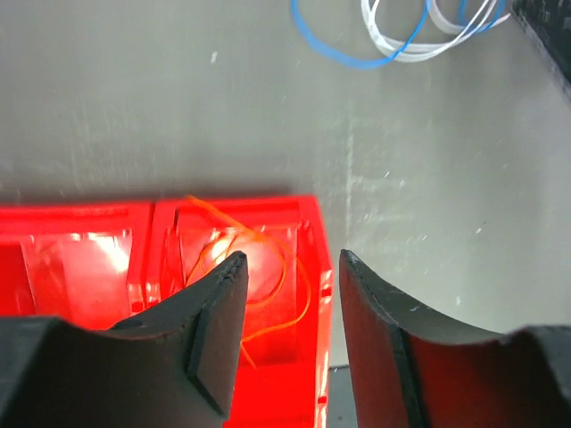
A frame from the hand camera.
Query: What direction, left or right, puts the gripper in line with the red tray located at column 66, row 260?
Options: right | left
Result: left
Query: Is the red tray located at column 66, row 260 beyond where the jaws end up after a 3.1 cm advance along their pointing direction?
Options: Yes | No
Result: Yes
